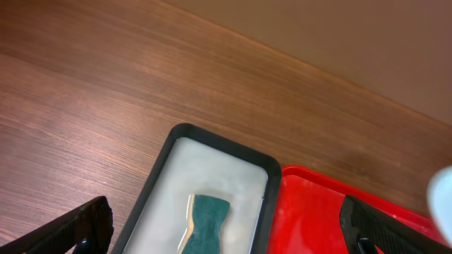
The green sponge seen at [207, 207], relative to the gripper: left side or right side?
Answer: Left.
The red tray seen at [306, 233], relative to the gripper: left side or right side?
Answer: Right.
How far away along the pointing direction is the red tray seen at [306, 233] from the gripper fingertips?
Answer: Approximately 19 centimeters.
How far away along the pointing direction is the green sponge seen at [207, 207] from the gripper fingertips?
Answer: Approximately 17 centimeters.
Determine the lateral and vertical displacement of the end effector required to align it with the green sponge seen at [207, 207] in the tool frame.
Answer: Left: 3 centimeters; down: 17 centimeters.
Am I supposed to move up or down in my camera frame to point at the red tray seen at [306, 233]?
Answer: Down.
